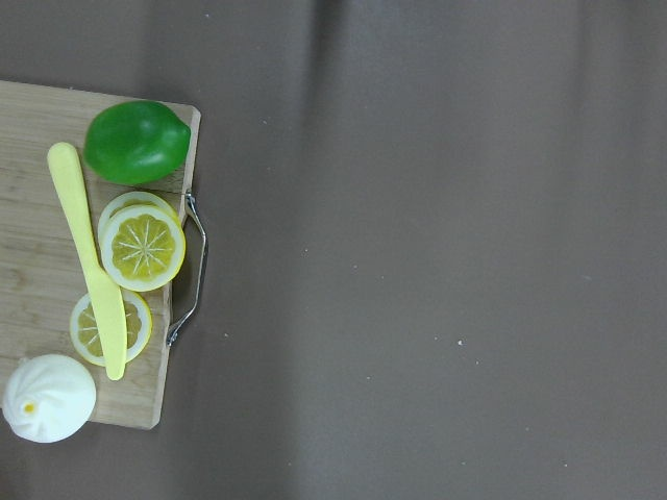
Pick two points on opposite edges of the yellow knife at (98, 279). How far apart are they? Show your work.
Physical size ≈ 16.6 cm
Endpoints: (60, 143), (123, 368)
Apparent size = √((123 − 60)² + (368 − 143)²) = 234 px
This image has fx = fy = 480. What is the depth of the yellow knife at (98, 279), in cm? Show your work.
Distance from the camera = focal length × physical size ÷ apparent size = 480 × 16.6 ÷ 234 = 34.1 cm
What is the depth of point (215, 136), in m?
0.365
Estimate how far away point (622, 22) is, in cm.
36.2
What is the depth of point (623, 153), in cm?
36.3
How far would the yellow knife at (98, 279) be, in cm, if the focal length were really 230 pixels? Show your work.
Distance from the camera = focal length × physical size ÷ apparent size = 230 × 16.6 ÷ 234 = 16.3 cm
